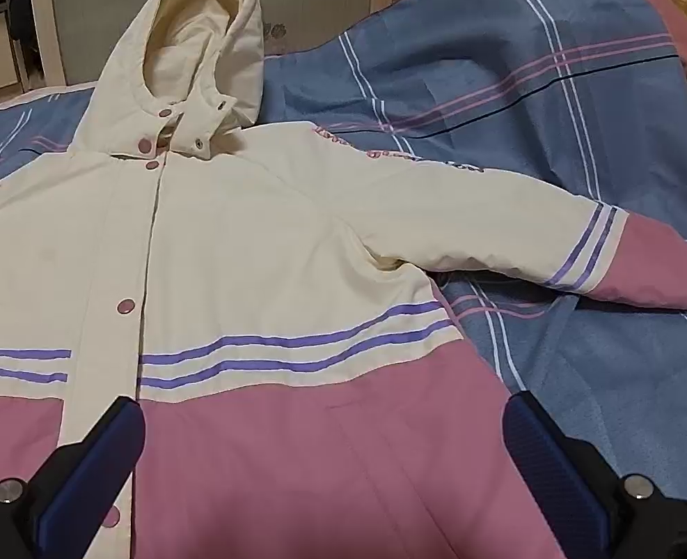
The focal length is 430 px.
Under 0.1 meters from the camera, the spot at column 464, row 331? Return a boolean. false
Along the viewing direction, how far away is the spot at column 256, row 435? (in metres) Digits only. 0.237
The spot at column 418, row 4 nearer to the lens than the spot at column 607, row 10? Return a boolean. false
